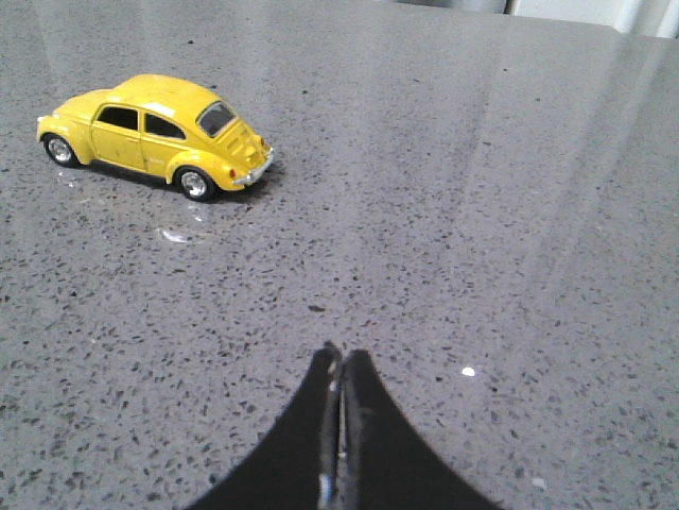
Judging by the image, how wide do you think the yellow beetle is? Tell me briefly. Best guess: 4.7 cm.
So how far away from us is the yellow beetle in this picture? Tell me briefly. Approximately 23.0 cm.
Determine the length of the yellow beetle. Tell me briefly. Best guess, 10.2 cm.
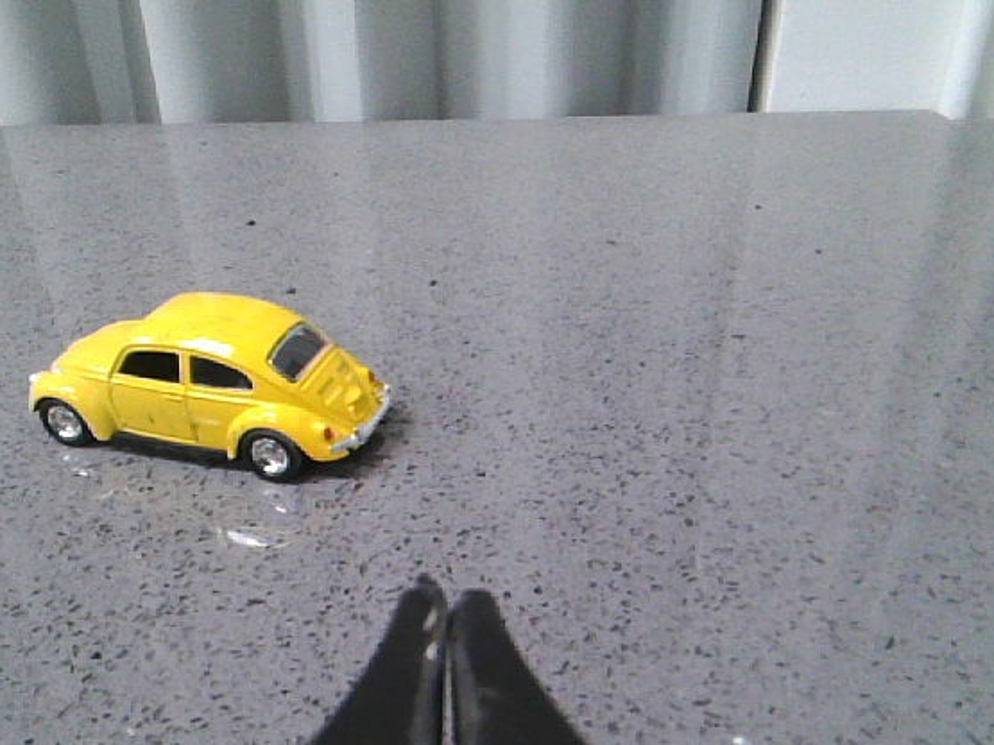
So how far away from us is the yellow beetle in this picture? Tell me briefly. Approximately 24.6 cm.
